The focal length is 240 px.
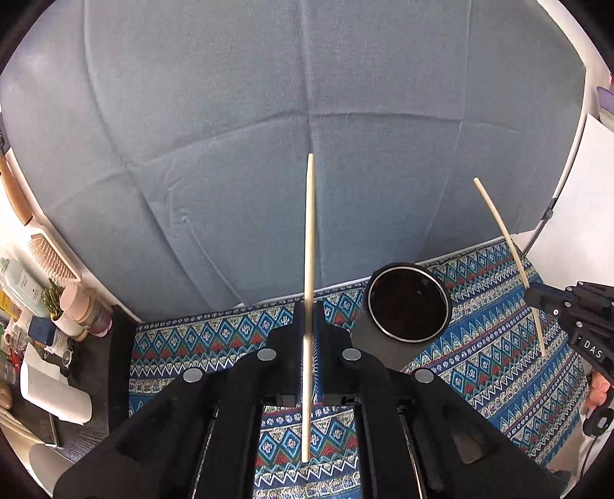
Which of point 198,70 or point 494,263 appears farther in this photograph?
point 494,263

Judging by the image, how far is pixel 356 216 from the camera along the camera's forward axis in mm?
316

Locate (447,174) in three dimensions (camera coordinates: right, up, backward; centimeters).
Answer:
(21.0, 11.2, -29.2)

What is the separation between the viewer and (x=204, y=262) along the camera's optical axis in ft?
1.042

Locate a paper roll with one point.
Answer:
(54, 392)

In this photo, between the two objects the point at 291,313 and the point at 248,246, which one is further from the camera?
the point at 291,313

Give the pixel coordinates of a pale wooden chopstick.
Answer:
[309,246]

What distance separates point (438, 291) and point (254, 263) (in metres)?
0.256

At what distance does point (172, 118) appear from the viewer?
170 millimetres

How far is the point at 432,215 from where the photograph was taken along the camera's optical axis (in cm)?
35.2

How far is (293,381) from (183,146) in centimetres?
22.4

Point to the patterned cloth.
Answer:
[499,346]

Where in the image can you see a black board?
(119, 369)

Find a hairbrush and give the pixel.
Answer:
(52,257)

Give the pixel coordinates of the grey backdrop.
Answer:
(230, 134)

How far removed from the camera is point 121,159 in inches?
7.05

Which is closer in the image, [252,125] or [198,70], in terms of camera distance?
[198,70]

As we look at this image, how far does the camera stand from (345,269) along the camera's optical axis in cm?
41.1

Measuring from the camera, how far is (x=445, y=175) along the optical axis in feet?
0.958

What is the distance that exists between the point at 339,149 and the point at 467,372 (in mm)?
417

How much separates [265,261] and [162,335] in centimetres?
27.1

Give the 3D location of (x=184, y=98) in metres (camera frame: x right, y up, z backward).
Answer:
(-0.110, 0.137, -0.161)

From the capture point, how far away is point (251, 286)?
0.382 meters
